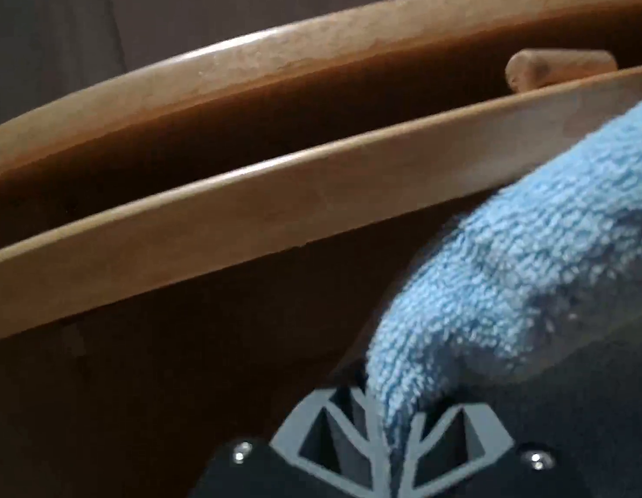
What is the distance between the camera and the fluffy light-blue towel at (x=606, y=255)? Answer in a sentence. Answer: I'd say 7.5 centimeters.
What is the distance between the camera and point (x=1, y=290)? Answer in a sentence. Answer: I'd say 8.9 centimeters.
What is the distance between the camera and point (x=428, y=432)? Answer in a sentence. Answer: I'd say 9.0 centimeters.
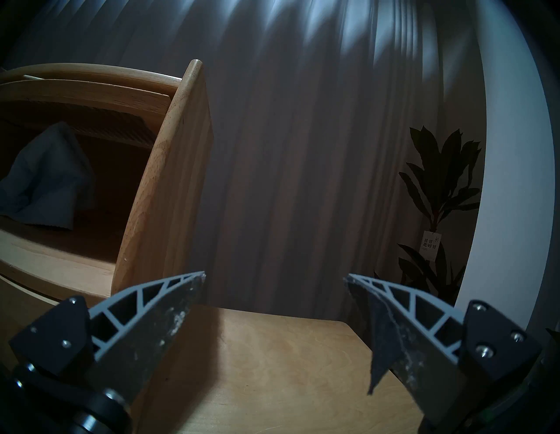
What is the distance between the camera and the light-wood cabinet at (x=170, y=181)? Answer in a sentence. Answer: I'd say 19.4 centimeters.
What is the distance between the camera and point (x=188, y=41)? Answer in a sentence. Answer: I'd say 97.0 centimeters.
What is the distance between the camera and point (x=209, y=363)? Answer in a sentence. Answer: I'd say 30.6 centimeters.
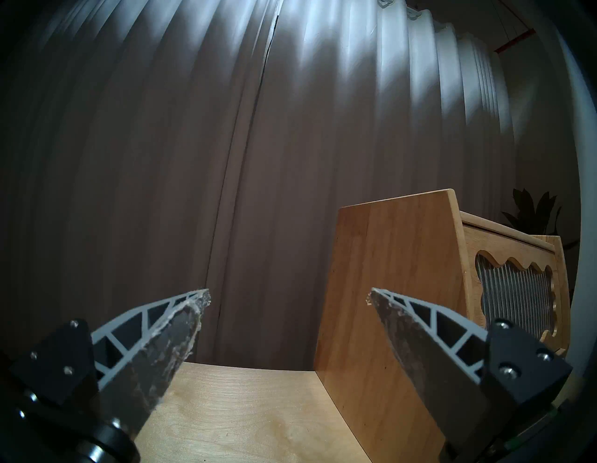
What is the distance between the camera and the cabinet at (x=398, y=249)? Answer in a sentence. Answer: I'd say 31.6 centimeters.
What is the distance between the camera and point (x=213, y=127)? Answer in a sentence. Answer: I'd say 99.2 centimeters.
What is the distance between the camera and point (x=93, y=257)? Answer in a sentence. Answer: I'd say 86.1 centimeters.
